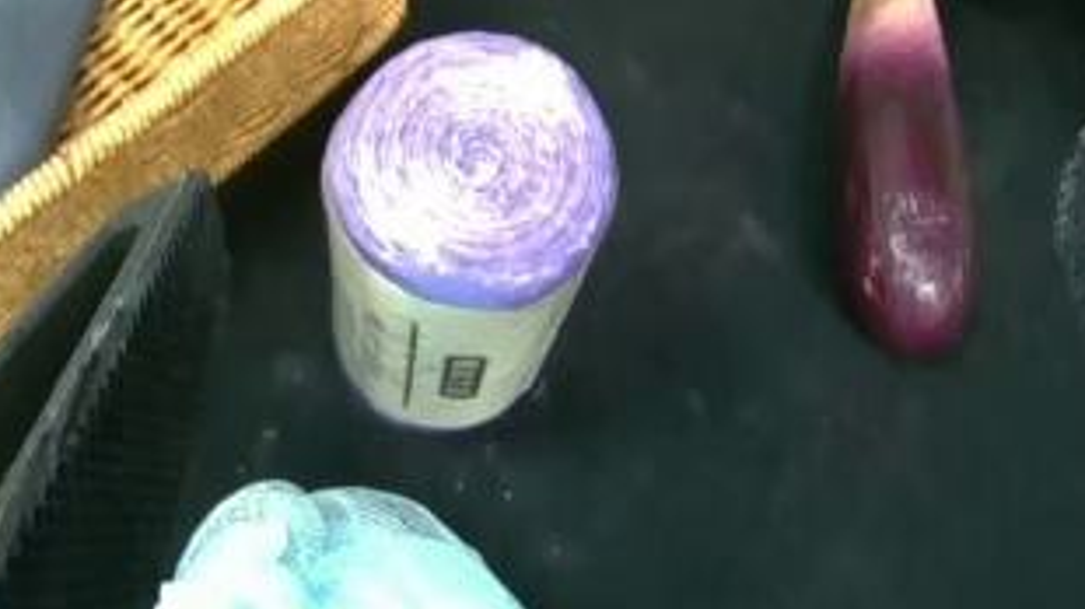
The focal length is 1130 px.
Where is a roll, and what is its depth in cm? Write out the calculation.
Location: (474, 159)
Edges: (330, 231), (603, 231)
Span in the image = 603 - 330 = 273 px
True span ≈ 5.8 cm
Depth = focal length * true span / span in the image = 1130 * 5.8 / 273 = 24.0 cm
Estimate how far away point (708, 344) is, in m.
0.354
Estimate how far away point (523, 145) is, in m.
0.243
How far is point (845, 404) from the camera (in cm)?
35.5
